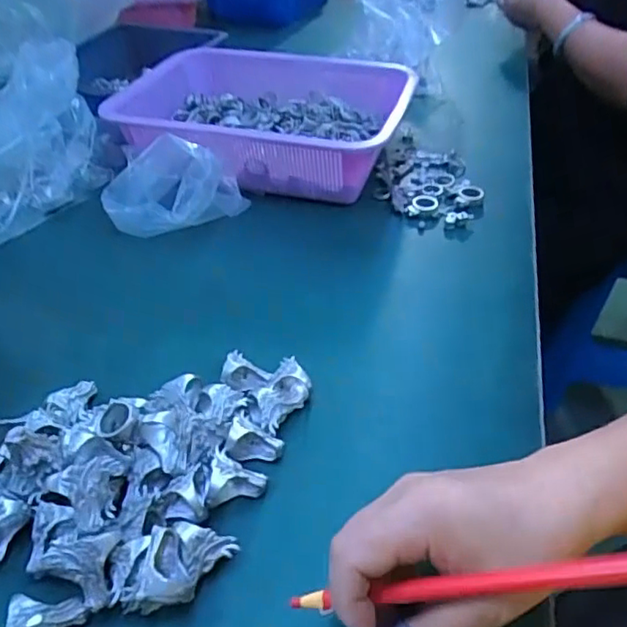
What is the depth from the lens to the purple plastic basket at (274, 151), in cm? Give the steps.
Edge pixels: (98, 107), (391, 135)
Physical span across the view: about 32.1 cm
Apparent span = sqrt((391 - 98)^2 + (135 - 107)^2) = 294 px
Focal length: about 580 px
Depth = focal length * physical span / apparent span = 580 * 32.1 / 294 = 63.3 cm
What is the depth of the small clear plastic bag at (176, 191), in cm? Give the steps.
Edge pixels: (120, 232), (214, 154)
Physical span across the view: about 11.8 cm
Apparent span = sqrt((214 - 120)^2 + (232 - 154)^2) = 122 px
Depth = focal length * physical span / apparent span = 580 * 11.8 / 122 = 56.1 cm
